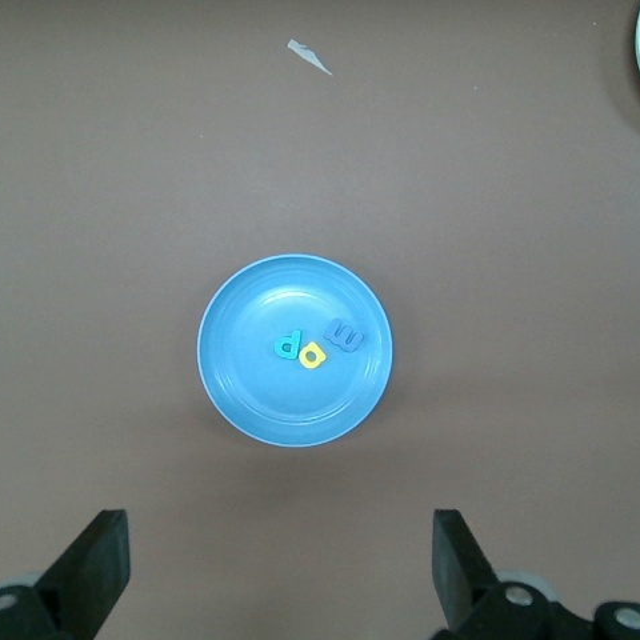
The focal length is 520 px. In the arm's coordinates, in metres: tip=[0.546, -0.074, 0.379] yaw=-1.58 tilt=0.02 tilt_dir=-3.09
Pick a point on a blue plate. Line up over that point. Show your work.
Blue plate: at (271, 400)
Where the gripper would land: (305, 345)
Gap right in the picture ≈ -0.036 m
Gap up in the picture ≈ -0.058 m
Picture right, in the arm's axes = (cos(yaw), sin(yaw)) = (cos(-1.58), sin(-1.58)) = (-0.009, -1.000)
Picture up, in the arm's axes = (-sin(yaw), cos(yaw)) = (1.000, -0.009)
Move = gap right * picture right + gap up * picture up = -0.036 * (-0.009, -1.000) + (-0.058) * (1.000, -0.009) = (-0.058, 0.037) m
New position = tip + move = (0.546, -0.074) + (-0.058, 0.037) = (0.488, -0.037) m
Length of the move = sqrt((-0.058)^2 + 0.037^2) = 0.069 m
Lined up before the move (within 0.02 m)? 0.069 >= 0.02, so no
